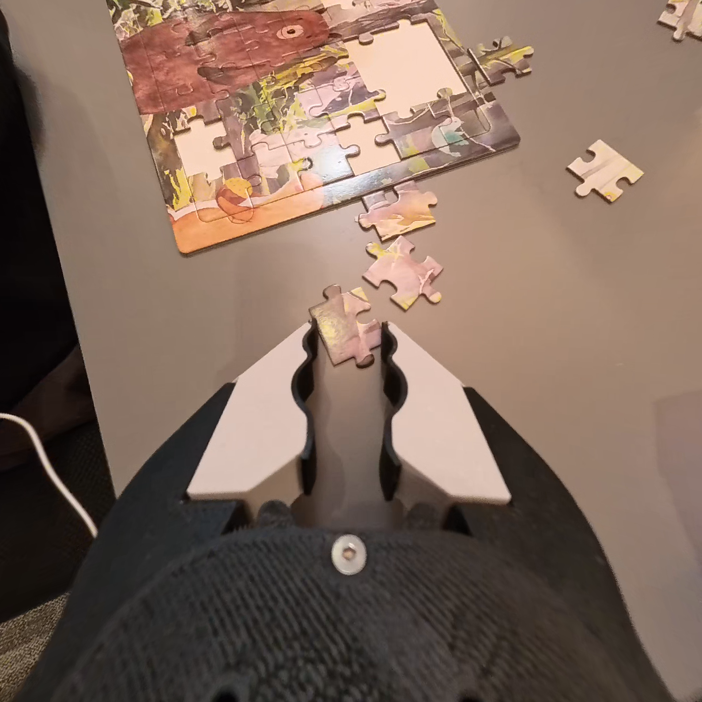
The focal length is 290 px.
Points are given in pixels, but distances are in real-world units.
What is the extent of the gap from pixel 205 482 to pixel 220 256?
13.6cm

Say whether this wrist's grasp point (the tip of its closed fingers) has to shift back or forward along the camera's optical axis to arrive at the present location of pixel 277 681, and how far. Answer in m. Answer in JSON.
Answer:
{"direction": "back", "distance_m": 0.115}

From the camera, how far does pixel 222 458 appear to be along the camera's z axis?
0.07 metres

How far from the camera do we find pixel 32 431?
171 mm

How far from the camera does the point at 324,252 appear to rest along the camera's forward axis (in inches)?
6.57

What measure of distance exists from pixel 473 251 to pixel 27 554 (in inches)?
12.73

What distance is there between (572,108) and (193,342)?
27.5cm

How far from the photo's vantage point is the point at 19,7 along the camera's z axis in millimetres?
206

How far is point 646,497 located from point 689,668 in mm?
66

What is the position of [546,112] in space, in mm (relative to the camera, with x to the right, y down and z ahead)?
(126, -154, 190)

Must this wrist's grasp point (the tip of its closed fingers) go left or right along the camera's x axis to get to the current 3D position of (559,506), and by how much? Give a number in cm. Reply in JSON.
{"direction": "right", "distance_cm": 4.3}

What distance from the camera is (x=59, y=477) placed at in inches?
7.25

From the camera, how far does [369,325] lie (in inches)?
6.16

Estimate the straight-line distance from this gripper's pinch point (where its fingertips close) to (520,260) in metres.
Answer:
0.10

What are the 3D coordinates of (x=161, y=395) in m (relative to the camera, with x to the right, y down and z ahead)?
(-0.095, 0.022, 0.147)

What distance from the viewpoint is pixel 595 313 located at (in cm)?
15.9

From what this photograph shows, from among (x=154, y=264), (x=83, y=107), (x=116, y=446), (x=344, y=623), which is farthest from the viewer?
(x=83, y=107)

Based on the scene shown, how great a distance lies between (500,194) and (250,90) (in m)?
0.17

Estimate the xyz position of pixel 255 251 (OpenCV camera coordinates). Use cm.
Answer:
(-5.4, -5.6, 16.7)

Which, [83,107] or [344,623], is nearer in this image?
[344,623]

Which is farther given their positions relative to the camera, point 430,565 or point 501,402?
point 501,402

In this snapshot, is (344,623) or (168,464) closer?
(344,623)

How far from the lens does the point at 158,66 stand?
194 millimetres

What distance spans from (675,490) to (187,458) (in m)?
0.21

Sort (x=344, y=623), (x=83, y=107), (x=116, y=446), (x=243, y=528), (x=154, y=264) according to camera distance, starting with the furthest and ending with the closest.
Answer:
(x=83, y=107) > (x=154, y=264) > (x=116, y=446) > (x=243, y=528) > (x=344, y=623)

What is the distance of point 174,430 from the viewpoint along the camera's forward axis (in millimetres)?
144

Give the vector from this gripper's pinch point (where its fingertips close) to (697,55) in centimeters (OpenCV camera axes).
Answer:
(23.7, -18.8, 4.9)
